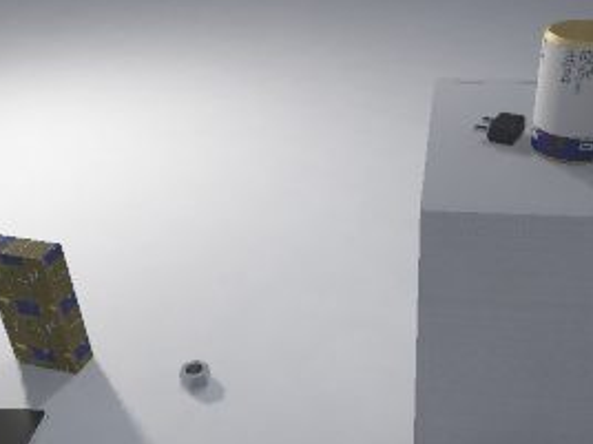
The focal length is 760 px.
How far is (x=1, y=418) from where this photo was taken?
875 mm

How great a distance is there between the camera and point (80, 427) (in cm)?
86.4

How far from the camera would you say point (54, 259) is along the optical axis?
88.6cm

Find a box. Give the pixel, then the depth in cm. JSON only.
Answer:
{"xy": [36, 301], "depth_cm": 90.3}

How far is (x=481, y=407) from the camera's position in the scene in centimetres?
72.0

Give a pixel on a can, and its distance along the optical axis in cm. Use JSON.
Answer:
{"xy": [580, 89], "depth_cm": 65.0}

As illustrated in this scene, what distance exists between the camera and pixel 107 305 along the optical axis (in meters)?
1.074

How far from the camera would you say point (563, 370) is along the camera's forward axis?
0.680 metres
